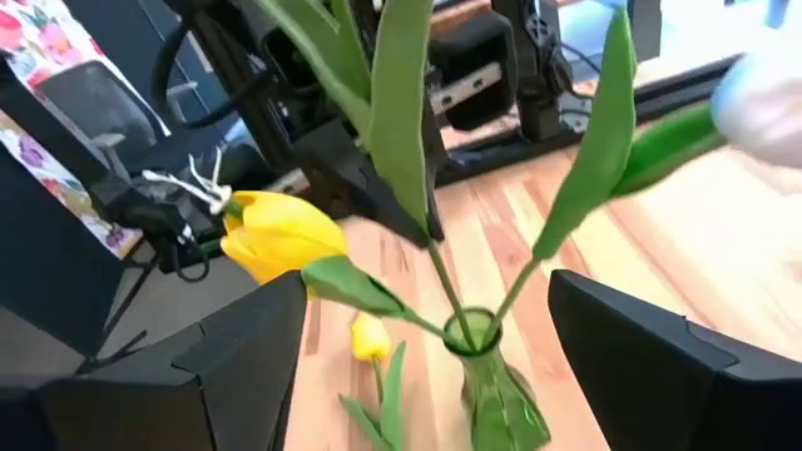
1. sideways + vertical offset from gripper axis to the yellow bud at (369, 333)
[centimetres]
Along its own axes, the gripper should go toward the yellow bud at (369, 333) by 4.0 cm to the left and 18.5 cm down.
2. How far must you still advance to be level with the thin green tulip stem at (377, 363) (centimetres)?
Along where the gripper points, the separation between its tips and the thin green tulip stem at (377, 363) is 22.4 cm.
3. does the green vase at (508, 424) fall within 10 cm of gripper tips
no
